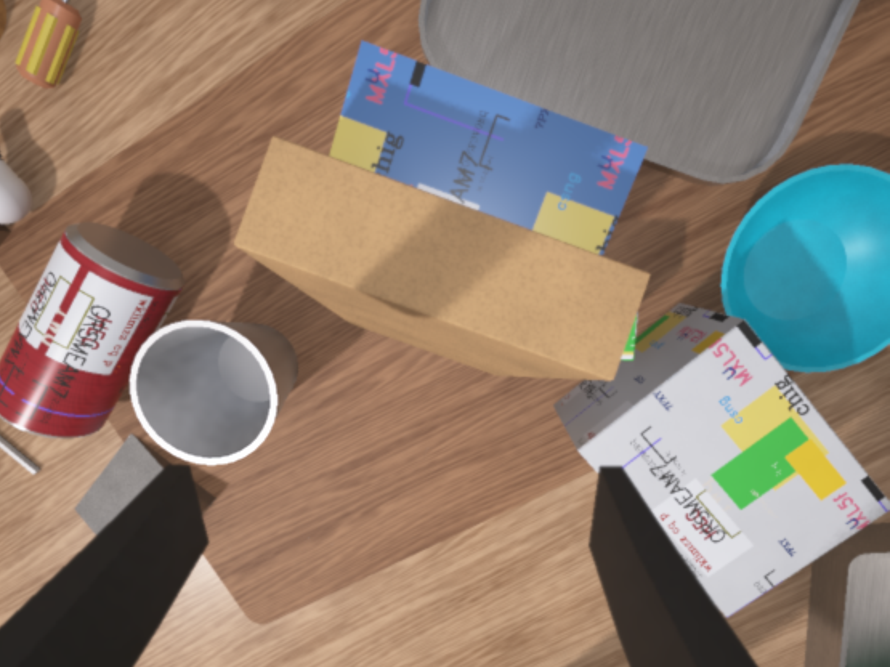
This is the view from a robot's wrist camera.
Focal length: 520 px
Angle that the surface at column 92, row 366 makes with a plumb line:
45°
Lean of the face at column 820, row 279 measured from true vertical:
90°
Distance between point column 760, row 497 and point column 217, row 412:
12.6 inches
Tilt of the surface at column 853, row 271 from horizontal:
34°
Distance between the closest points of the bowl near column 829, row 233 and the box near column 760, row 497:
0.2 inches
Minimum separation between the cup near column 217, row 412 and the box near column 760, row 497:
6.4 inches
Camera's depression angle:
81°
